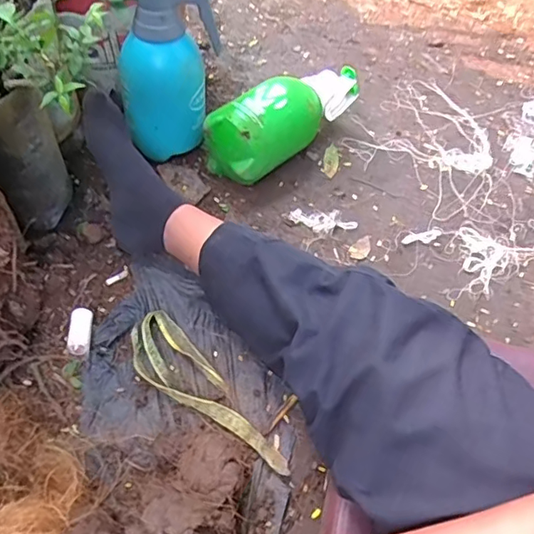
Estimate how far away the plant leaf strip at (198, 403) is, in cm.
64.2
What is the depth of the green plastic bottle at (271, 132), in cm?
88.0
